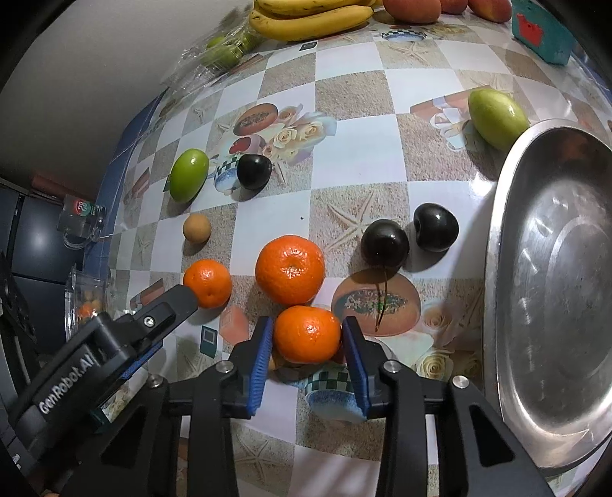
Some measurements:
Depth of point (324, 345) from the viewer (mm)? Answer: Around 112 mm.
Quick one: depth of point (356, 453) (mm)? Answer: It's about 117 mm away.
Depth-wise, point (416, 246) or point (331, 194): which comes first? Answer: Pretty sure it's point (416, 246).
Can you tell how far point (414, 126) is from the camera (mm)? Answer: It's 137 mm away.
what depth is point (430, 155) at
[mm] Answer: It's roughly 130 mm from the lens.
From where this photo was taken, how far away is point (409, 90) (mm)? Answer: Roughly 140 mm.
